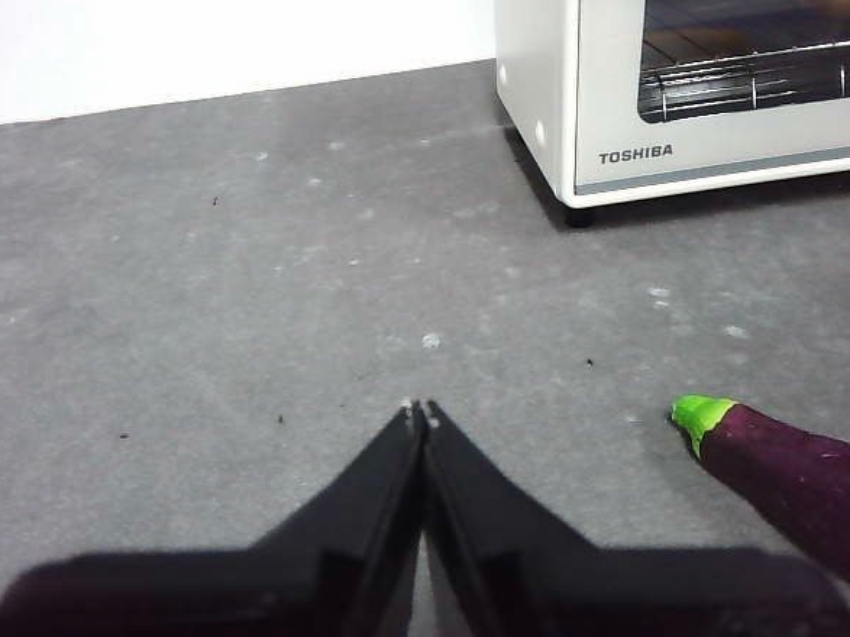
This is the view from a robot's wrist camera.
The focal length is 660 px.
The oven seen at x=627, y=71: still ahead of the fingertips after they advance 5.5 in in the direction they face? yep
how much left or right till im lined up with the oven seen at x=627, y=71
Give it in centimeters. 10.6 cm right
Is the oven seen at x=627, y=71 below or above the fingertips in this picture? above
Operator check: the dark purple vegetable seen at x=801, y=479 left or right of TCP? right
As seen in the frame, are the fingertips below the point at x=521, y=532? nope
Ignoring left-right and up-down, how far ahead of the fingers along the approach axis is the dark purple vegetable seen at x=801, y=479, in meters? 0.076 m
